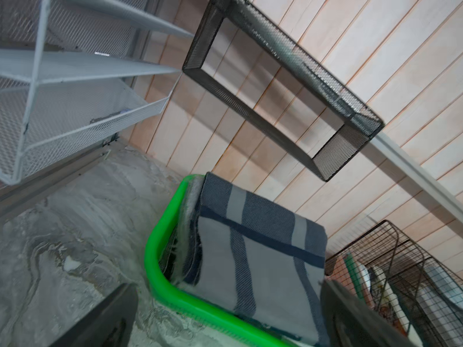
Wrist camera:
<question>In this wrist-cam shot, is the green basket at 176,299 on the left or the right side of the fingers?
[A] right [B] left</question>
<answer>B</answer>
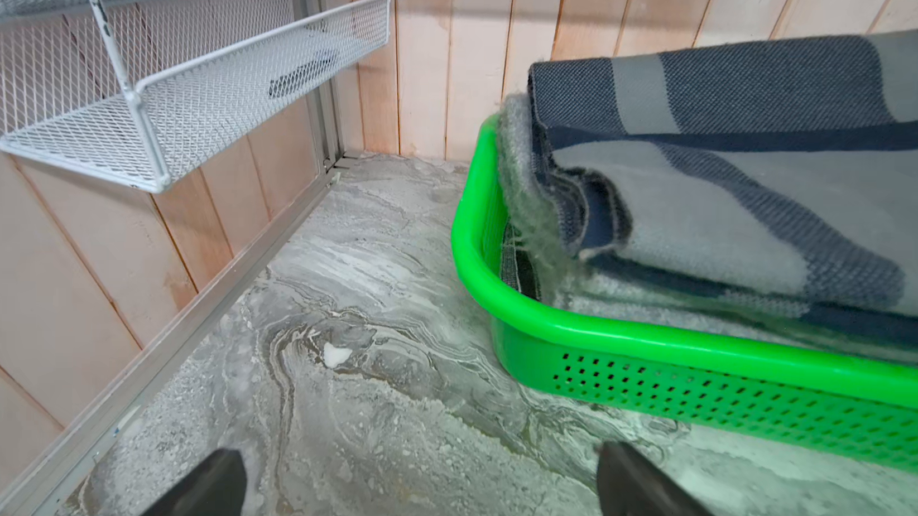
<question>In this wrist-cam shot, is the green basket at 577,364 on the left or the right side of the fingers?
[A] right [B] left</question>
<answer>A</answer>
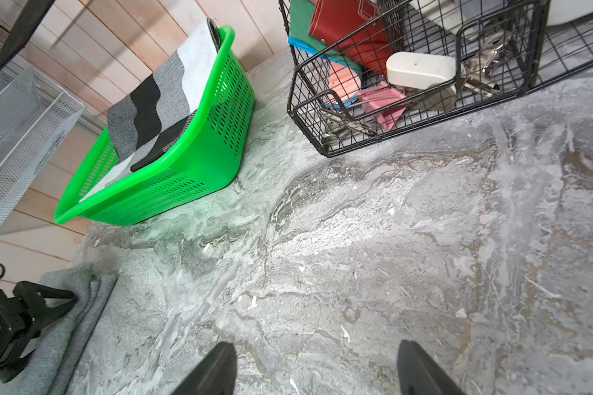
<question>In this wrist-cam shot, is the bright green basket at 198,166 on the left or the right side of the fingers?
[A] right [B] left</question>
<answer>B</answer>
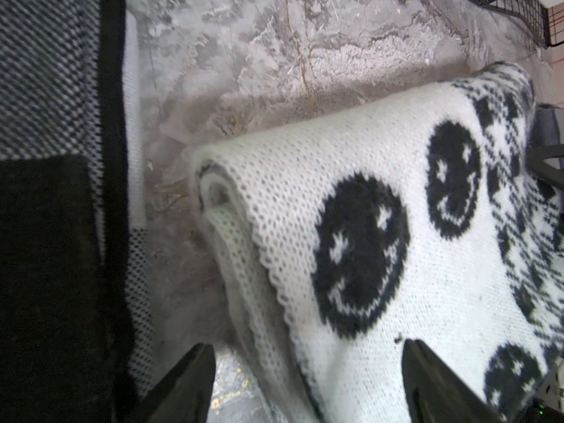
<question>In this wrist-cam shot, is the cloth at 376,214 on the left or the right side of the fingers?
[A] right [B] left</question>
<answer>A</answer>
